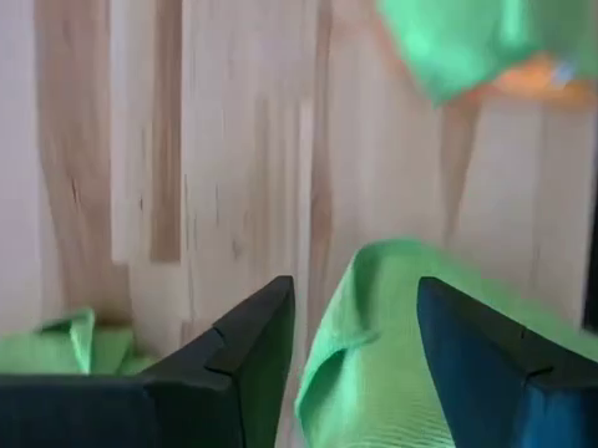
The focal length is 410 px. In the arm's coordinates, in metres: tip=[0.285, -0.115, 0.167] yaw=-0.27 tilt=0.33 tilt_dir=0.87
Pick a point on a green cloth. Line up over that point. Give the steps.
Green cloth: pixel (366, 400)
Going straight down, the gripper lands at: (302, 243)
Error right in the image ~ 0.015 m
Error up in the image ~ -0.056 m
Image right, in the arm's axes = (cos(yaw), sin(yaw)) = (cos(-0.27), sin(-0.27)) = (0.964, -0.267)
Image up, in the arm's axes = (-sin(yaw), cos(yaw)) = (0.267, 0.964)
Move = error right * image right + error up * image up = 0.015 * (0.964, -0.267) + (-0.056) * (0.267, 0.964) = (0.000, -0.058) m
Goal = tip + move = (0.285, -0.115) + (0.000, -0.058) = (0.285, -0.173) m
Length of the move = sqrt(0.000**2 + (-0.058)**2) = 0.058 m
Lined up before moving (within 0.02 m)? 0.058 >= 0.02, so no
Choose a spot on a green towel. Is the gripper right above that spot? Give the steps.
Green towel: pixel (74, 347)
Going straight down, the gripper lands at: (302, 243)
Error right in the image ~ -0.140 m
Error up in the image ~ -0.059 m
Image right, in the arm's axes = (cos(yaw), sin(yaw)) = (cos(-0.27), sin(-0.27)) = (0.964, -0.267)
Image up, in the arm's axes = (-sin(yaw), cos(yaw)) = (0.267, 0.964)
Move = error right * image right + error up * image up = -0.140 * (0.964, -0.267) + (-0.059) * (0.267, 0.964) = (-0.151, -0.019) m
Goal = tip + move = (0.285, -0.115) + (-0.151, -0.019) = (0.134, -0.134) m
Length of the move = sqrt((-0.151)**2 + (-0.019)**2) = 0.152 m
Lined up (within 0.02 m)? 0.152 >= 0.02, so no
